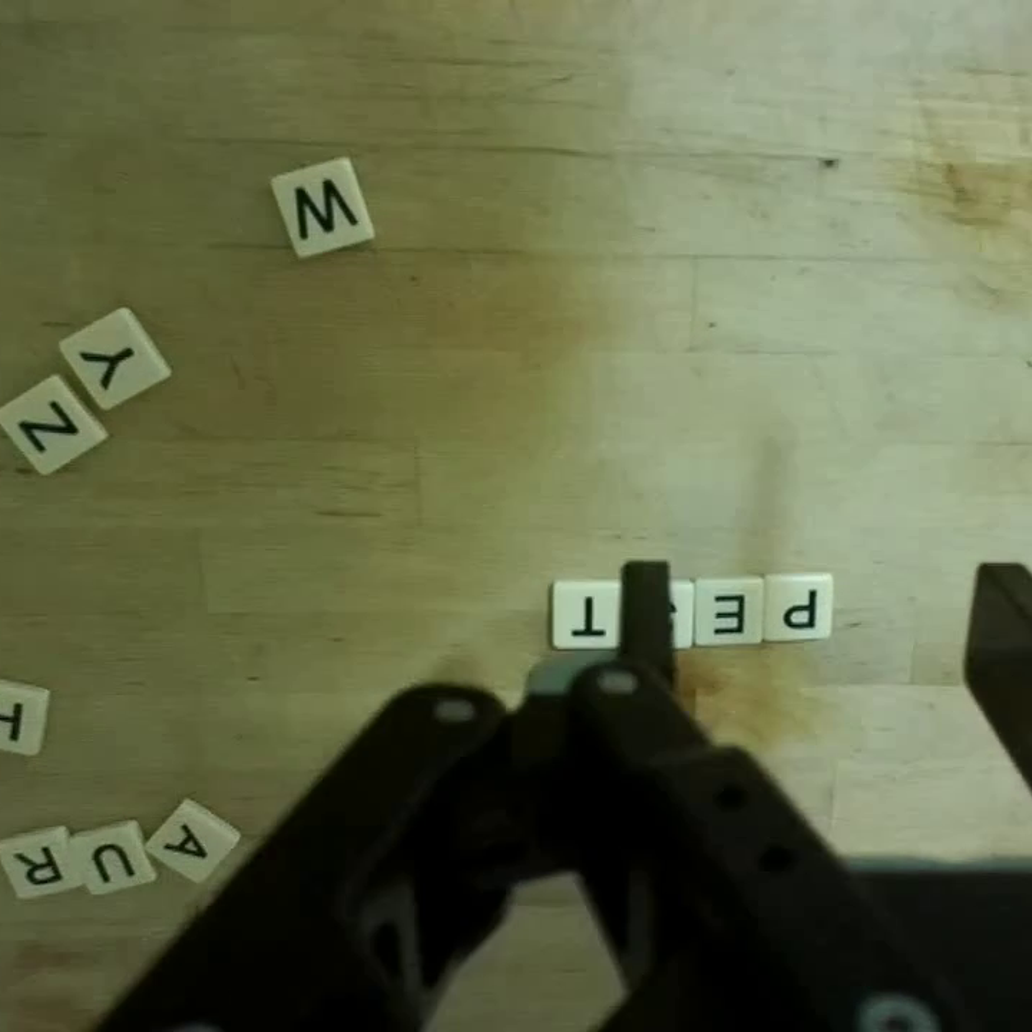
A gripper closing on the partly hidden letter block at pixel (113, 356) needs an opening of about 0.019 m.
